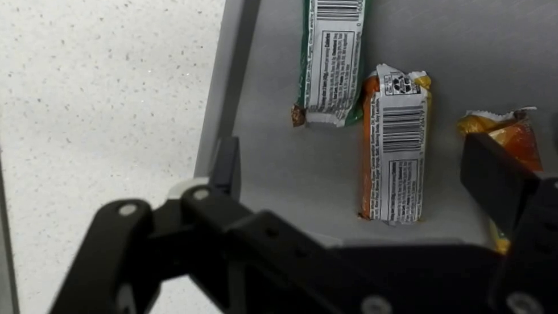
**Question:** Sweeping the gripper from the image's right edge toward its left edge, which object does it meet first, the orange-red packet at pixel column 523, row 144 or the green wrapped bar at pixel column 335, row 36?
**Answer:** the orange-red packet

**Question:** Assuming the lens faces north, is the orange-and-yellow bar at pixel column 399, row 148 west or east of the orange-red packet at pixel column 523, row 144?
**Answer:** west

**Question:** If this photo were turned upside down, which would then appear lower in it: the green wrapped bar at pixel column 335, row 36 or the orange-and-yellow bar at pixel column 399, row 148?
**Answer:** the green wrapped bar

